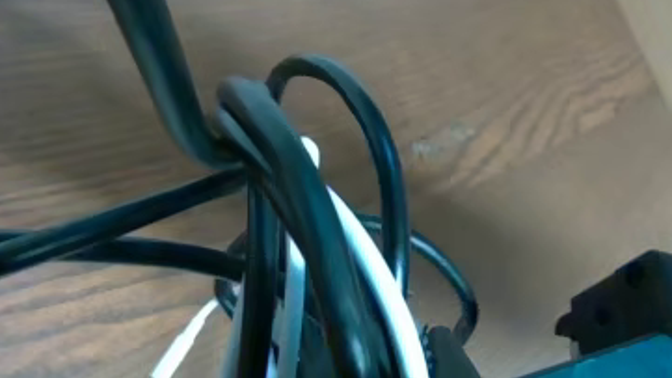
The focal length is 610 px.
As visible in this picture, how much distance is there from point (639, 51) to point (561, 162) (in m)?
0.35

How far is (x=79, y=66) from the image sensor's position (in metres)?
0.35

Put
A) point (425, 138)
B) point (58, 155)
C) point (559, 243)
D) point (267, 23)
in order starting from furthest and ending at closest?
point (559, 243) → point (425, 138) → point (267, 23) → point (58, 155)

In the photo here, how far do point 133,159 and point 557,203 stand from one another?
1.346 feet

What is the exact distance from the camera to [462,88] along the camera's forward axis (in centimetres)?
55.5

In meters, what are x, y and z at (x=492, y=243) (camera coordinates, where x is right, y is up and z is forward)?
(0.134, -0.046, 0.510)

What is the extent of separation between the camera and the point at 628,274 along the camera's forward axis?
167 millimetres

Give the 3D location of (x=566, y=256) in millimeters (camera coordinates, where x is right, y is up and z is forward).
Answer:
(222, -64, 567)

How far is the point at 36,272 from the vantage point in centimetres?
30.9

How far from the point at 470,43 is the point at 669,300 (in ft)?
1.54

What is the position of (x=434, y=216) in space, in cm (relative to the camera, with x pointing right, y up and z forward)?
(7.9, -2.2, 48.0)

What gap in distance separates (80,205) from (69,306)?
5.2cm

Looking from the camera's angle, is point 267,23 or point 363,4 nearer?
point 267,23

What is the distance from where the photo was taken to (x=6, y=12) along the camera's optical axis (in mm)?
337

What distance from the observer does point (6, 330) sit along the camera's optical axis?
294mm

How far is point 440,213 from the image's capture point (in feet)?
1.59

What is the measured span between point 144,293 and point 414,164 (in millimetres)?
234

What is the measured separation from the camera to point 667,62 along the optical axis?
0.82 m

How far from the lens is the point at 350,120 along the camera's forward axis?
1.502 ft

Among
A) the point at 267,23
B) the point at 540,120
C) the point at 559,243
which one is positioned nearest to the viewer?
the point at 267,23

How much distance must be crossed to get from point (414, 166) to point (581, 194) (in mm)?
240

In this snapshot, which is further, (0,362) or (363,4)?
(363,4)
